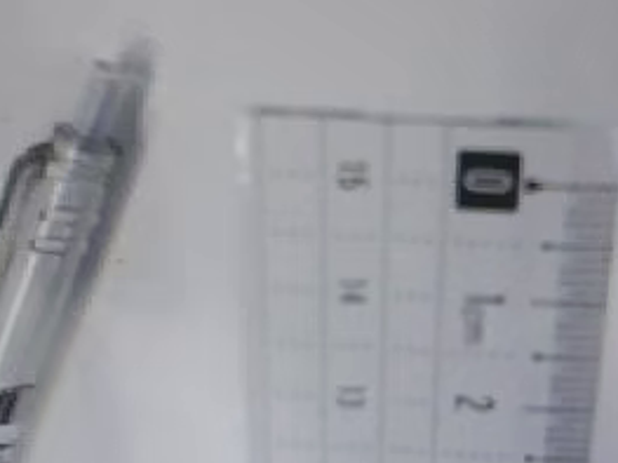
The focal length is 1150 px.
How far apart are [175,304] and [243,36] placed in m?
0.045

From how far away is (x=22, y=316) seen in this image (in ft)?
0.619

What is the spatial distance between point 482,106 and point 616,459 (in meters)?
0.060

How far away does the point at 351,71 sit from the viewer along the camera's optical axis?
17.9cm

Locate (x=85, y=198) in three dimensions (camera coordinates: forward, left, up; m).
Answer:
(0.185, 0.035, 0.005)

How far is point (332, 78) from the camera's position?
0.180 m

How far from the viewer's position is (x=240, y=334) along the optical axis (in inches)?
7.46

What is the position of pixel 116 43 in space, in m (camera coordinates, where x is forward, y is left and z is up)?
(0.186, 0.030, 0.029)

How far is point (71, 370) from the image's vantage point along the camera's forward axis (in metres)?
0.197

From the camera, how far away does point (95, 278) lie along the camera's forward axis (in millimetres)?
193

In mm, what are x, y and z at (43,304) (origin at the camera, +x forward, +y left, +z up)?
(189, 42, -12)

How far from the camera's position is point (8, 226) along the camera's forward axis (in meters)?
0.187

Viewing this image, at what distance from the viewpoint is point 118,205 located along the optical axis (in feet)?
0.624

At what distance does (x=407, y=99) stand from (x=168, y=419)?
0.219 feet

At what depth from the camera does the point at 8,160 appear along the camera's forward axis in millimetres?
193
